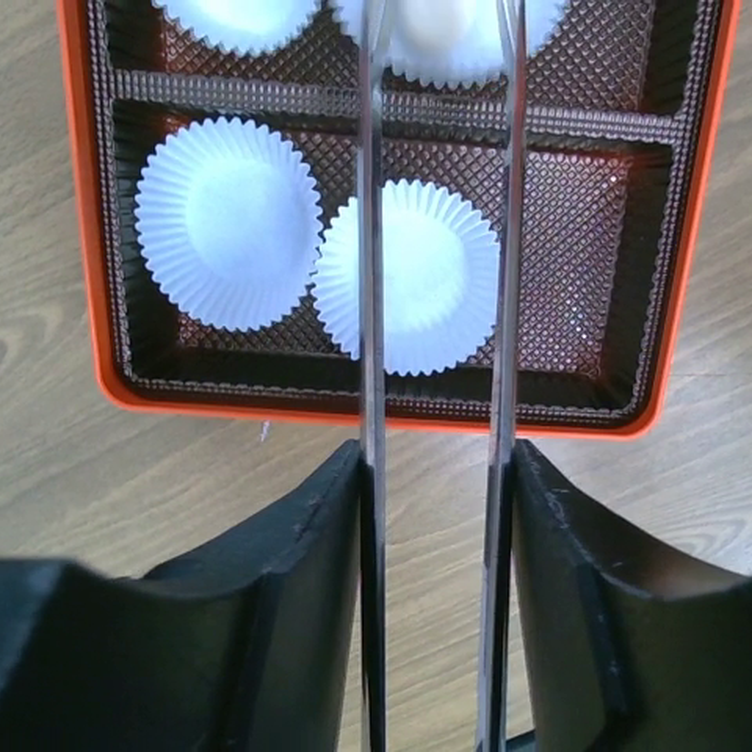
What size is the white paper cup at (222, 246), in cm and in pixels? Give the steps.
Actual span ≈ 7.3 cm
Opposite edges: (207, 322), (247, 121)
Span in the image = √((247 - 207)² + (322 - 121)²) = 205 px
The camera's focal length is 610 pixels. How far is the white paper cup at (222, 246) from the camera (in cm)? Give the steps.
Depth = focal length · actual span / span in the image = 610 · 7.3 / 205 = 21.7 cm
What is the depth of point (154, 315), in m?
0.235
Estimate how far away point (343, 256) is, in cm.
22.3
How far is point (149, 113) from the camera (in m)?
0.208
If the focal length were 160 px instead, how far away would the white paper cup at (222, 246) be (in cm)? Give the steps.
Depth = focal length · actual span / span in the image = 160 · 7.3 / 205 = 5.7 cm
